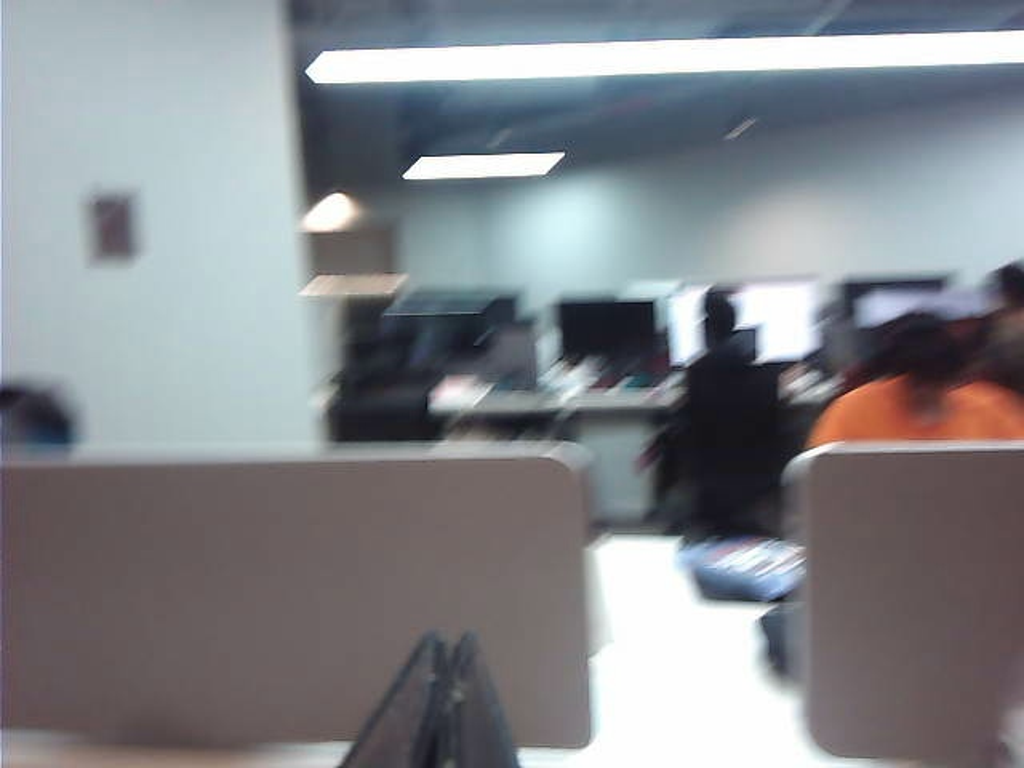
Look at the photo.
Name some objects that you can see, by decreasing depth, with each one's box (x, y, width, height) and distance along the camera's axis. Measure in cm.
long ceiling light: [403, 152, 162, 29], 437.2 cm
black computer monitor: [558, 299, 98, 59], 403.1 cm
white office desk: [430, 386, 255, 139], 399.5 cm
black computer monitor: [842, 275, 107, 51], 381.1 cm
long ceiling light: [306, 30, 718, 53], 328.7 cm
black office chair: [677, 365, 107, 173], 319.8 cm
wall switch plate: [88, 192, 50, 70], 214.4 cm
black office chair: [0, 384, 77, 64], 128.9 cm
blue bag: [678, 536, 127, 66], 120.7 cm
gray desk divider panel: [2, 445, 588, 302], 74.0 cm
gray desk divider panel: [789, 443, 235, 322], 69.6 cm

